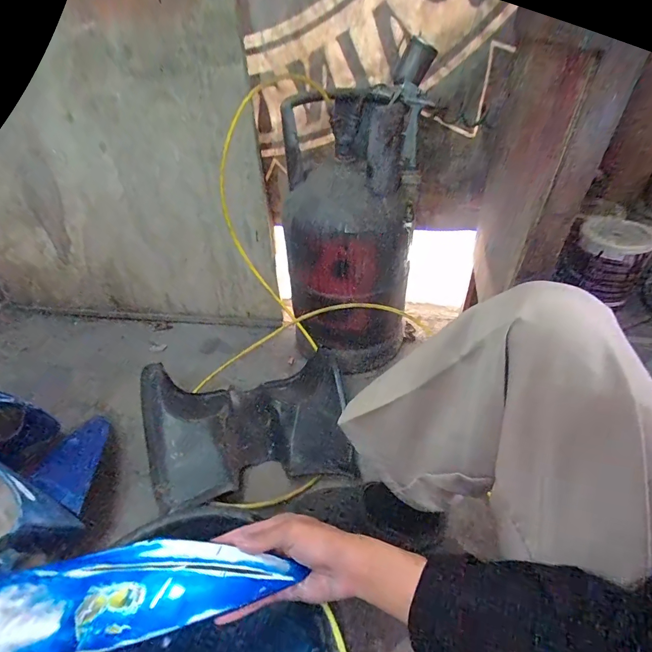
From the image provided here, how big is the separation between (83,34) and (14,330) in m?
0.90

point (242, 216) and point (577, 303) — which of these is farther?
point (242, 216)

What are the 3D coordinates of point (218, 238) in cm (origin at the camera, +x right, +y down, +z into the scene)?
(-28.6, -23.3, 100.3)

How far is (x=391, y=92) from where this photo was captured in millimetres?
649

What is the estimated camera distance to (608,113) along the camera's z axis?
51.3 centimetres

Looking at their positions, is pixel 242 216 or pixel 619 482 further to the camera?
pixel 242 216

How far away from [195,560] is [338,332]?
1.974 ft

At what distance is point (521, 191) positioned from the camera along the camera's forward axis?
811 millimetres

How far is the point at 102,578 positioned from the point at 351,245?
608 mm

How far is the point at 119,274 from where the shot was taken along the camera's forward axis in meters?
1.14

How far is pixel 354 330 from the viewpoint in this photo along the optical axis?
2.975 feet

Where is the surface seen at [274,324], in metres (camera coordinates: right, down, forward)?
(-0.154, -0.005, 1.128)

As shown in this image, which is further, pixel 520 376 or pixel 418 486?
pixel 418 486

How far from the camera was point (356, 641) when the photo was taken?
570mm

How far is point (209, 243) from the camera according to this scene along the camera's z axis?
3.334 feet

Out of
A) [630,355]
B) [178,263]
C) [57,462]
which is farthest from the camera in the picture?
[178,263]

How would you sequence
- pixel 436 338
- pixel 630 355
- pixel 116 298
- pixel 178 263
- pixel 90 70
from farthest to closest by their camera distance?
pixel 116 298 → pixel 178 263 → pixel 90 70 → pixel 436 338 → pixel 630 355

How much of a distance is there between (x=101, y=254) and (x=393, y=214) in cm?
89.0

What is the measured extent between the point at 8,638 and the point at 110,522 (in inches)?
13.12

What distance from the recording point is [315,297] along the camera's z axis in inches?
32.85

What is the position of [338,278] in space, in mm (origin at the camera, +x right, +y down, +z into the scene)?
(27, -101, 795)

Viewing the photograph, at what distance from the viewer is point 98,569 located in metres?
0.36

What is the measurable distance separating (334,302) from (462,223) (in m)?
0.40
